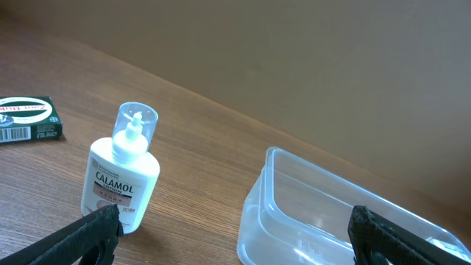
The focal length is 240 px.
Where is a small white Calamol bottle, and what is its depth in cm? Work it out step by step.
Pixel: (123, 168)
Edges: (90, 152), (158, 177)
Size in the image = √((158 − 90)² + (177 − 152)²) = 72 px
Physical size ≈ 5.9 cm
Distance from the camera = focal length × physical size / size in the image = 240 × 5.9 / 72 = 19.7 cm
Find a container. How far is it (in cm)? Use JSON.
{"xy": [302, 199], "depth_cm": 36.6}
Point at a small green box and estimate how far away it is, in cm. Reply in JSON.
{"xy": [30, 121], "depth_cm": 27.6}
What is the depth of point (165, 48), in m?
0.556
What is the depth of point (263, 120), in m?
0.642
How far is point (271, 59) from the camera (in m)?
0.560
